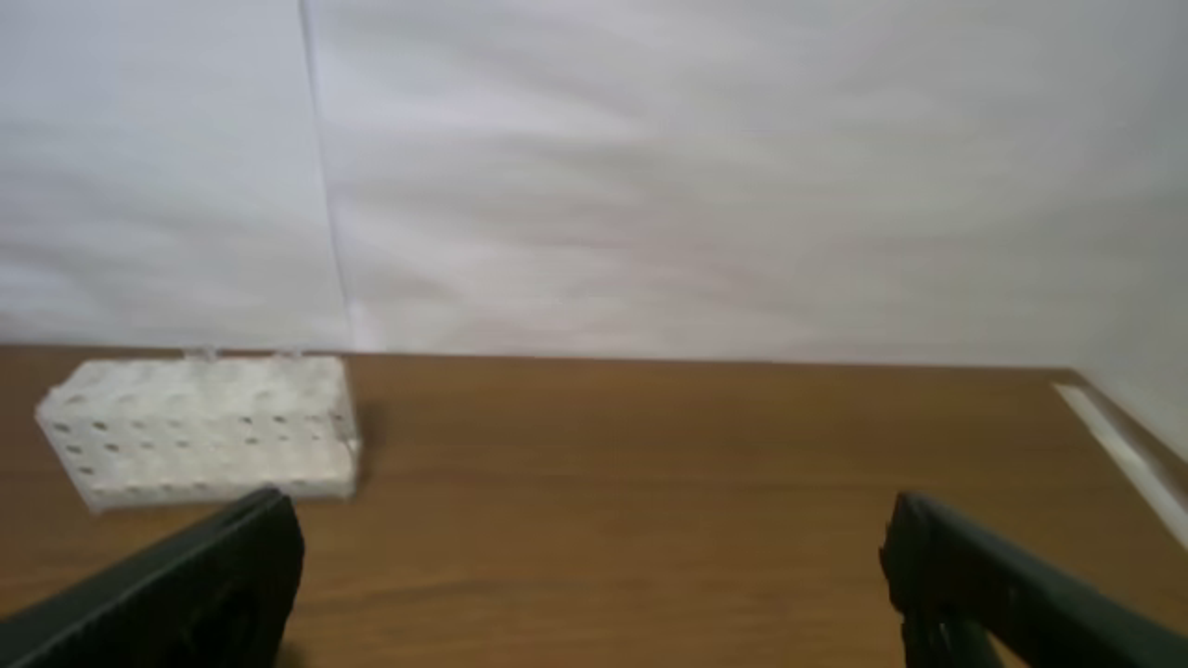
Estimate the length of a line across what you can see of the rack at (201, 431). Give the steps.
Actual span ≈ 10.9 cm
Opposite edges: (194, 356), (202, 502)
Span in pixels = √((202 - 194)² + (502 - 356)²) = 146 px
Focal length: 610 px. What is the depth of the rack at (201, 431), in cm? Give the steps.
Distance = focal length · actual span / span in pixels = 610 · 10.9 / 146 = 45.5 cm
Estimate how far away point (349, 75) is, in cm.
47.3
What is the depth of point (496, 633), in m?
0.374
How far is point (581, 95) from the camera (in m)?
0.491
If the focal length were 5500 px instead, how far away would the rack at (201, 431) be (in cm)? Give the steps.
Distance = focal length · actual span / span in pixels = 5500 · 10.9 / 146 = 410.6 cm
